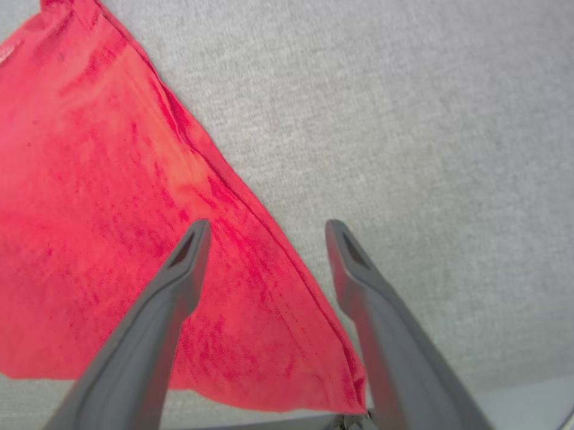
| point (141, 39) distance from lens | 17.8 centimetres |
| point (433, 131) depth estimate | 14.6 centimetres |
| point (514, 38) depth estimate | 14.7 centimetres |
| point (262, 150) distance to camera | 15.4 centimetres |
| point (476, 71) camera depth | 14.7 centimetres |
